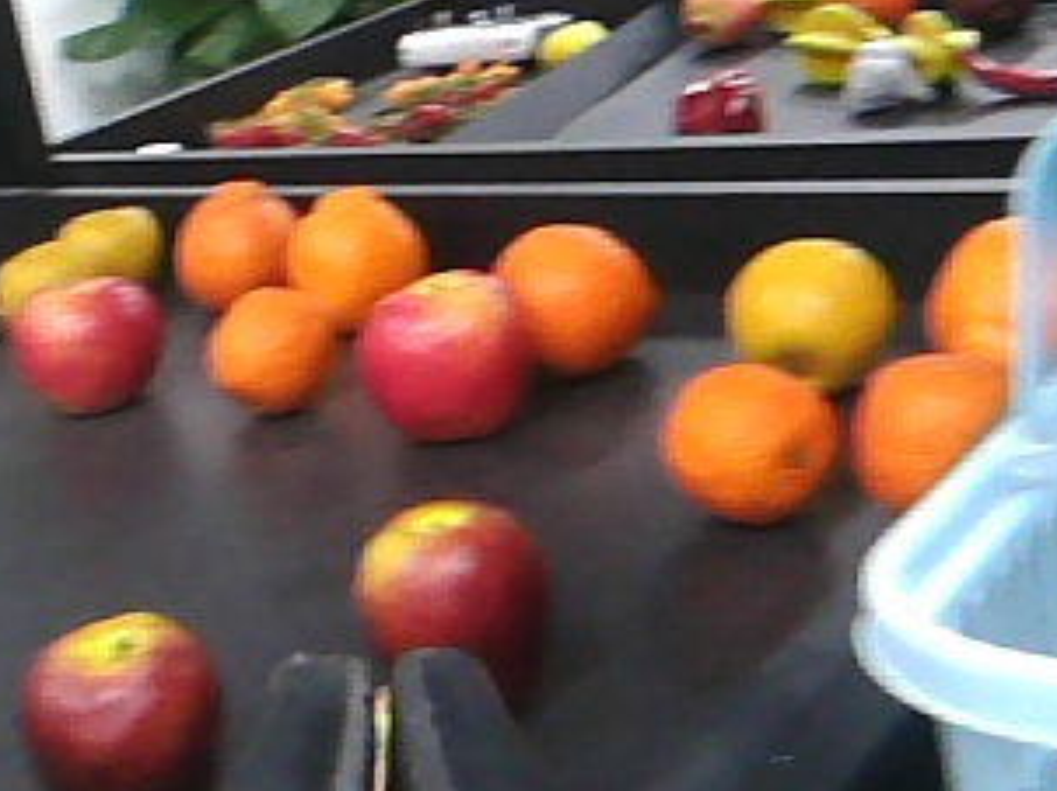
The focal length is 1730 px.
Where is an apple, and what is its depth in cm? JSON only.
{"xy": [120, 694], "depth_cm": 61.5}
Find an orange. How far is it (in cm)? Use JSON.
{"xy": [589, 299], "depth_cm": 98.7}
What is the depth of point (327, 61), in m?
2.042
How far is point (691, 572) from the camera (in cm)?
76.4
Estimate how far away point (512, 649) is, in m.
0.660
